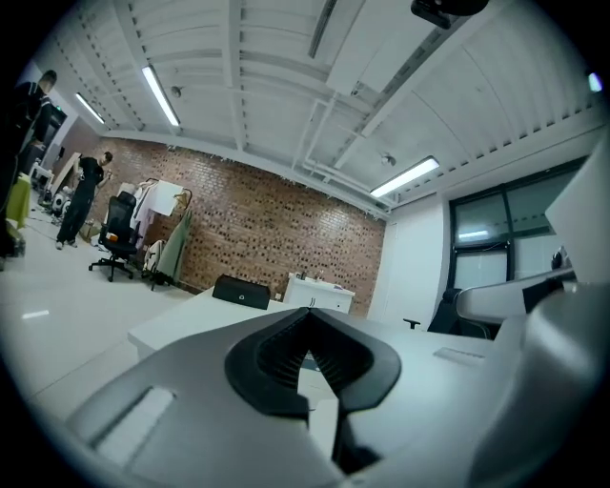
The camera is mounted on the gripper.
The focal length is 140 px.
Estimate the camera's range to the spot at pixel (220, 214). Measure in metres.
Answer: 2.13 m or so.
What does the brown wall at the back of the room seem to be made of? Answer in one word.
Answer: Brick
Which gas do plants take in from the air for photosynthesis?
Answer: Carbon dioxide
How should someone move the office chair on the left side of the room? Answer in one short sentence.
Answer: Roll it slowly on its wheels and keep it clear of the clothes hanging nearby.
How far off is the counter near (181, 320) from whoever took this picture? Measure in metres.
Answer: Its depth is about 0.27 m.
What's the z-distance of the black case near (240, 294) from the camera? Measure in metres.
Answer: 0.54 m or so.
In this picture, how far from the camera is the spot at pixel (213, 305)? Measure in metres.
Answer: Depth: 0.43 m.
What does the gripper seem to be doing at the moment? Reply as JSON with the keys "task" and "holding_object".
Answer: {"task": "no clear task, gripper held over a white table", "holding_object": false}
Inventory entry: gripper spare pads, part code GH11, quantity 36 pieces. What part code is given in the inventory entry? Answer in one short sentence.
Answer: The part code is GH11.
